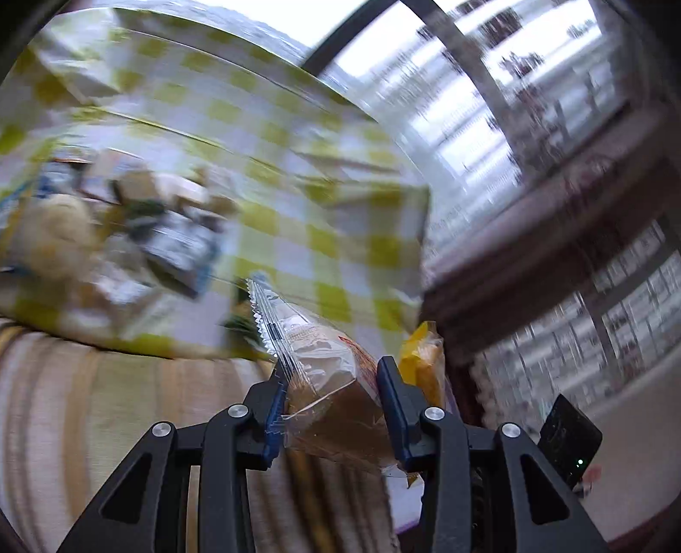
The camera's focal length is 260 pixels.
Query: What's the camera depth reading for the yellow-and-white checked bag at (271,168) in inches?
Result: 16.7
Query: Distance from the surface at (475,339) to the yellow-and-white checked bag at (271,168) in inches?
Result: 64.1
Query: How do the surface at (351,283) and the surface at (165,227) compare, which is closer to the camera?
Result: surface at (165,227)
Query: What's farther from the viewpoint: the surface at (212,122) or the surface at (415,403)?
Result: surface at (212,122)
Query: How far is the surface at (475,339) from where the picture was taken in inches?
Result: 61.2
